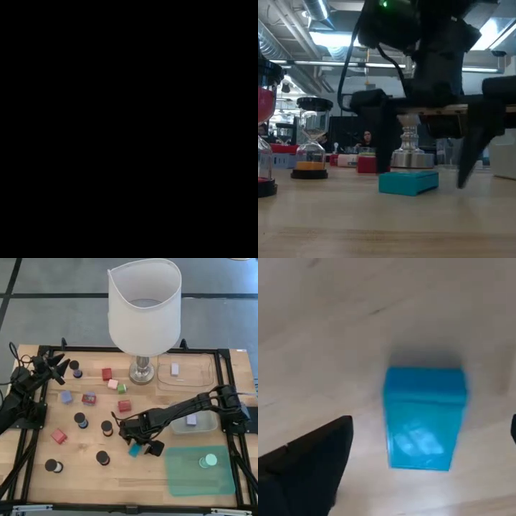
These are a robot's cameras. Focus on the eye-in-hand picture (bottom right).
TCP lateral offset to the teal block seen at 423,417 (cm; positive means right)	-0.6
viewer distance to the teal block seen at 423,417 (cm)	9.4
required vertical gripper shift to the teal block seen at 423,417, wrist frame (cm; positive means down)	-1.1
